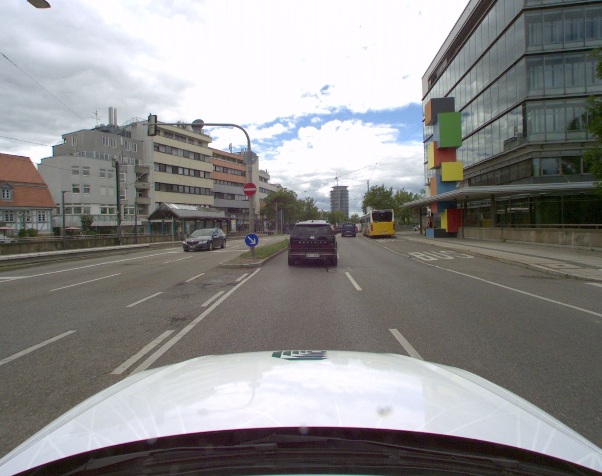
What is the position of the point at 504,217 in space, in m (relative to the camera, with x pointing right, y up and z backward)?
(18.37, 1.86, -30.68)

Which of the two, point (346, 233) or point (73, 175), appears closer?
point (346, 233)

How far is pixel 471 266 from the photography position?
12.0m

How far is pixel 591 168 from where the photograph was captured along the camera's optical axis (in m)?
15.8

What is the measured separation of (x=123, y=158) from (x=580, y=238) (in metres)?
65.1

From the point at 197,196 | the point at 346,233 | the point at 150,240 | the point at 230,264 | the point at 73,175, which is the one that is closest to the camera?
the point at 230,264

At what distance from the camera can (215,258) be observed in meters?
16.2

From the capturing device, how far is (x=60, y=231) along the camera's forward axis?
5136cm

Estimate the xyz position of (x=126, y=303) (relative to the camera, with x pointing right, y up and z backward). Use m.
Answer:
(-3.61, -1.33, -6.88)

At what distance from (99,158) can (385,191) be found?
47517 mm

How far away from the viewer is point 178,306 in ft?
21.3

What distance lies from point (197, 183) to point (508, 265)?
70044mm

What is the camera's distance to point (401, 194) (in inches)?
2738

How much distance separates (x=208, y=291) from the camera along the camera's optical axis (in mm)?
8042

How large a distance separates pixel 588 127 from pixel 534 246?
571 cm

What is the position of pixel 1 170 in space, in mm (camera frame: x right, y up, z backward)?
(-36166, 8005, -39312)

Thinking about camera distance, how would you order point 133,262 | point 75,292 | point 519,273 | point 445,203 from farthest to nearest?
point 445,203
point 133,262
point 519,273
point 75,292

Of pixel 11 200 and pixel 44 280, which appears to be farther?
pixel 11 200

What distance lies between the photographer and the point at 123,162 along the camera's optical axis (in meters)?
60.1

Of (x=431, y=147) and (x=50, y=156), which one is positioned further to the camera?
(x=50, y=156)

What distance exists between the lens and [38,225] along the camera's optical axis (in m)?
40.0

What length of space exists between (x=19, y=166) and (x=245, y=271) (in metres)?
46.5

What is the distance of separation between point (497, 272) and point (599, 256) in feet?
15.7
